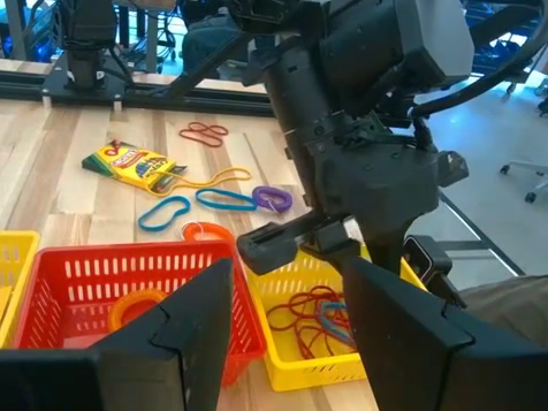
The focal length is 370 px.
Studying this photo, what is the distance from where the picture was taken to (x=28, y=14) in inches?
67.12

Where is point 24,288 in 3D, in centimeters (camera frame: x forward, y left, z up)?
(24.4, 17.0, -5.6)

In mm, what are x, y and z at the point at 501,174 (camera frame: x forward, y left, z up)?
(2839, -1698, 233)

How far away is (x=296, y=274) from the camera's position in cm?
34.5

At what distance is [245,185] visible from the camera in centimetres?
50.5

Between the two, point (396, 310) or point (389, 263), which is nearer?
point (396, 310)

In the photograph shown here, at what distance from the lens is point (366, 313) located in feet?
0.295

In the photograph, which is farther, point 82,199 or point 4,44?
point 4,44

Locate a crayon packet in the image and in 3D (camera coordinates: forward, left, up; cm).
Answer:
(132,167), at (46.8, 18.0, 4.8)

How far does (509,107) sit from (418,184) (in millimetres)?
5117

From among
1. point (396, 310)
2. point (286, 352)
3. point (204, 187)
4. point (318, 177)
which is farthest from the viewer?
point (204, 187)

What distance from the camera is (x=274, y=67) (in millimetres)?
249

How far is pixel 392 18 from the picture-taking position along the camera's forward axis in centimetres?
19.2

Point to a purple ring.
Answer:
(273, 199)

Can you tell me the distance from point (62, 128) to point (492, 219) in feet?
7.791

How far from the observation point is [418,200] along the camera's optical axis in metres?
0.223

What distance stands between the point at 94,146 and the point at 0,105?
188 mm

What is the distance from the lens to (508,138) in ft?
11.621

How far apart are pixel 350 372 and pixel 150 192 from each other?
0.303 metres
